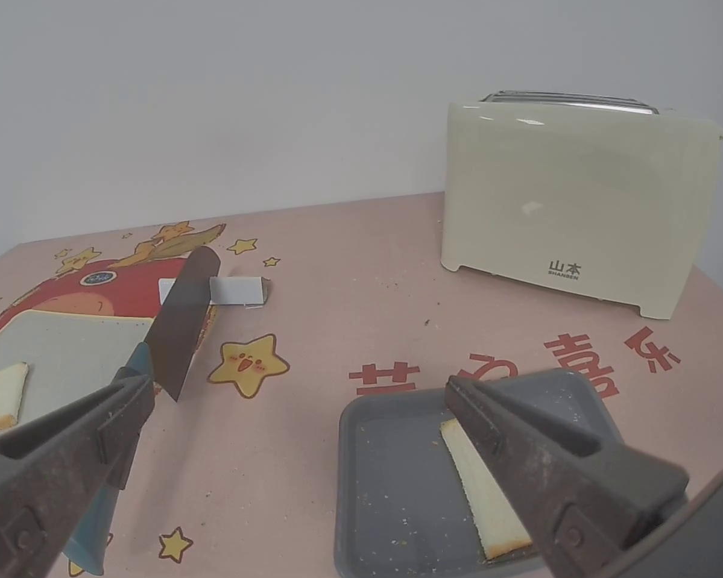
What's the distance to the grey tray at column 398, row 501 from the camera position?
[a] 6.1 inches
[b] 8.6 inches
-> a
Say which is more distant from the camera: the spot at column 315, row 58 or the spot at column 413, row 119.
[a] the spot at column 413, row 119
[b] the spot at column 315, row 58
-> a
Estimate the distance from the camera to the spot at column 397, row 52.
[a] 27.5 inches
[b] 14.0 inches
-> b
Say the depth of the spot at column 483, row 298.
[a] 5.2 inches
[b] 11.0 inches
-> b
